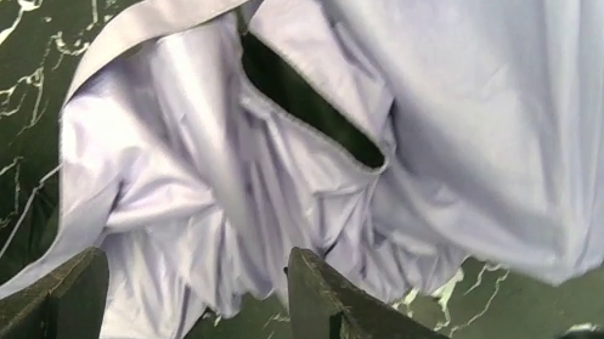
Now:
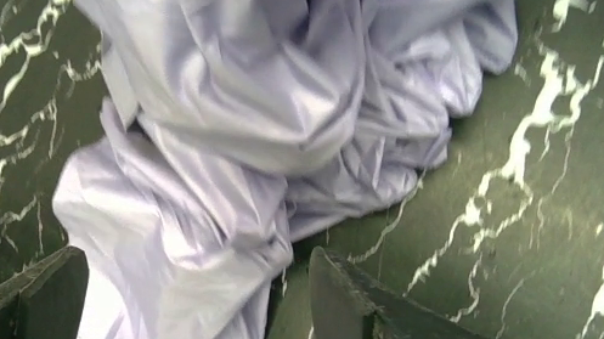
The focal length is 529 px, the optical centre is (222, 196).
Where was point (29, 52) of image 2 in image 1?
[23, 7]
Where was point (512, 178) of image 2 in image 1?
[437, 298]
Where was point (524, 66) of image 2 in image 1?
hidden
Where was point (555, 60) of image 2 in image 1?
hidden
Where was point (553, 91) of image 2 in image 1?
hidden
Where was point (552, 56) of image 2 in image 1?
hidden
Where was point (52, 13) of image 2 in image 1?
out of view
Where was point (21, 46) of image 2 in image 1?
out of view
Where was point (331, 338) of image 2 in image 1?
on the gripper
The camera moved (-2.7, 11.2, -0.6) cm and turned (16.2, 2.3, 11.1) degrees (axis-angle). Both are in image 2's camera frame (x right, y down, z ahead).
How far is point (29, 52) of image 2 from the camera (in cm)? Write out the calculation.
Same point in image 1: (23, 7)
Lens distortion: small
With the camera's turn undone = (23, 7) rotated by (-16.2, -2.3, -11.1) degrees = (-9, 203)
Shift in y = 203 − 52 = 151 px
Pixels from centre = 203 − 196 = 7 px
Depth = (focal length × move down − pixels from centre × move ahead) / shift = (529 × 11.2 − 7 × (-0.6)) / 151 = (5924.8 − (-4.2)) / 151 = 5929 / 151 = 39.3 cm
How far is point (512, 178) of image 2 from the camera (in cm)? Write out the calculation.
Same point in image 1: (437, 298)
Lens distortion: small
With the camera's turn undone = (437, 298) rotated by (-16.2, -2.3, -11.1) degrees = (462, 416)
Shift in y = 416 − 178 = 238 px
Pixels from centre = 416 − 196 = 220 px
Depth = (focal length × move down − pixels from centre × move ahead) / shift = (529 × 11.2 − 220 × (-0.6)) / 238 = (5924.8 − (-132)) / 238 = 6056.8 / 238 = 25.4 cm
